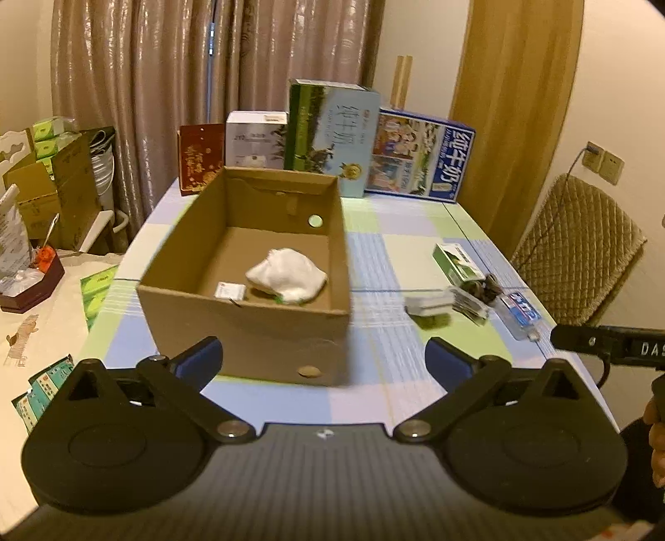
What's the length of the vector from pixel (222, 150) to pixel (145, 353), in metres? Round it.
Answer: 0.49 m
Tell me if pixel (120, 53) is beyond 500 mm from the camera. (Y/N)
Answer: Y
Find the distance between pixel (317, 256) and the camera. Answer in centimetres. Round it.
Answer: 56 cm
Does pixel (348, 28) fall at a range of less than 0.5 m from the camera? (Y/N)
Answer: N
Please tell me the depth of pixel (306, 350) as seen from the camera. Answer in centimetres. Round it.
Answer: 31 cm
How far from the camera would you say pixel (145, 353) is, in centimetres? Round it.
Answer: 34 cm
